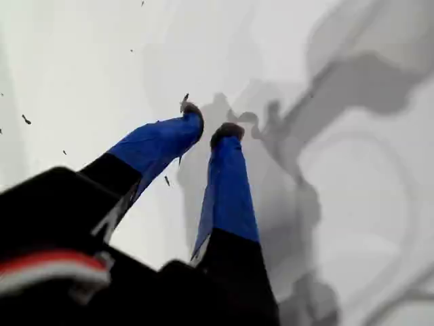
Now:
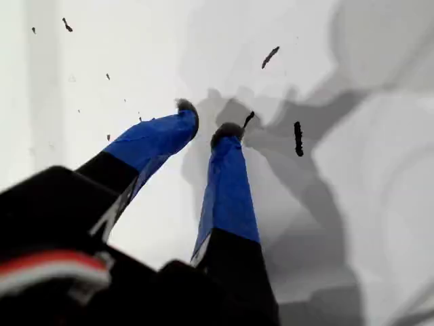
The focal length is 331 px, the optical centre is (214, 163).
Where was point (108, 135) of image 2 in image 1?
hidden
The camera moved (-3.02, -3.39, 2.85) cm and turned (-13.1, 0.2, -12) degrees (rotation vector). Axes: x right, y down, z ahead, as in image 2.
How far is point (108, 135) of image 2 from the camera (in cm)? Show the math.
In image 1: hidden, so can't triangulate
Estimated depth ≈ 20.8 cm
